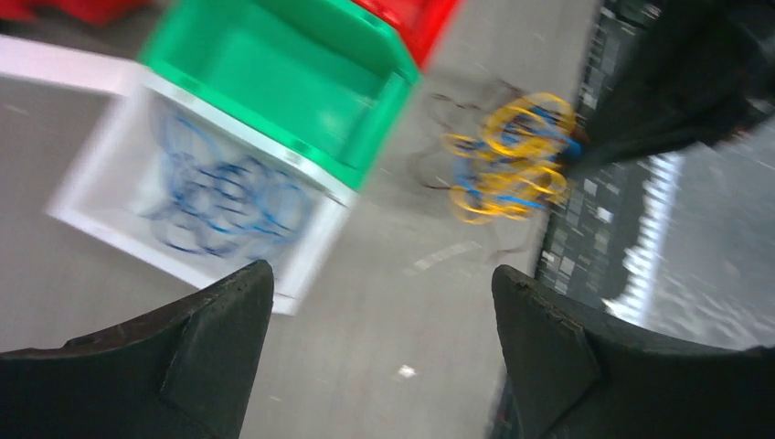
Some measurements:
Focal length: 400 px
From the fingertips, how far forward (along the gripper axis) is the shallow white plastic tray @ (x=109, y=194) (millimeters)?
Approx. 128 mm.
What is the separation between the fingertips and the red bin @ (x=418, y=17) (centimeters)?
Approx. 29.1 cm.
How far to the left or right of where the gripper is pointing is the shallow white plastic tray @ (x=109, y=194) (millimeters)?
212 mm to the left.
